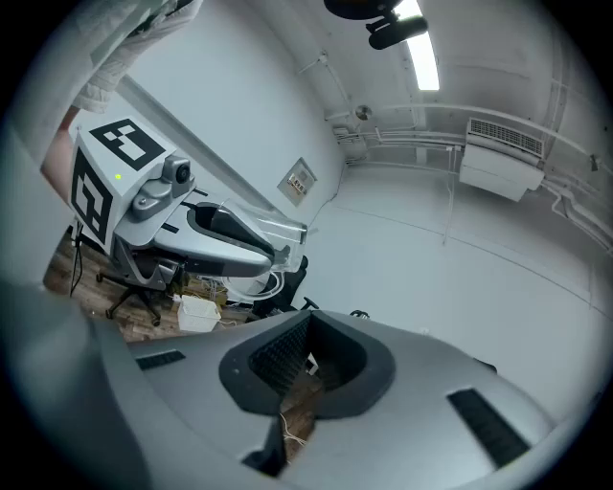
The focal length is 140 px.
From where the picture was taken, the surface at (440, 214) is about 1.27 m away.
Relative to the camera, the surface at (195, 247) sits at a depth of 0.10 m.
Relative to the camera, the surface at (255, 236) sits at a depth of 0.15 m.
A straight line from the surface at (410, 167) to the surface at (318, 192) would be 1.36 m long.
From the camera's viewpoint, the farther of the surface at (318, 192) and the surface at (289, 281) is the surface at (318, 192).
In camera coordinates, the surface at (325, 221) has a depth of 2.14 m.
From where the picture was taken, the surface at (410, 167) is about 1.61 m away.
